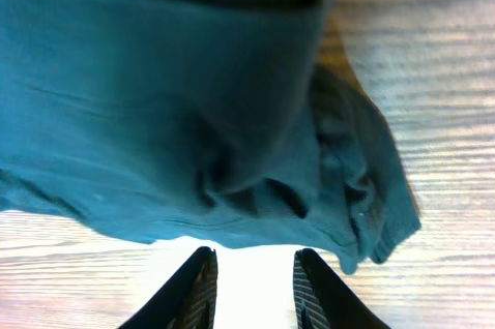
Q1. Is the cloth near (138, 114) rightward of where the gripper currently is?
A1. no

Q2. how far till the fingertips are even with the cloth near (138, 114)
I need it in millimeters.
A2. 53 millimeters

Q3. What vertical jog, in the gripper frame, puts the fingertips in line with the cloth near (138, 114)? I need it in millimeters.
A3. up: 26 millimeters

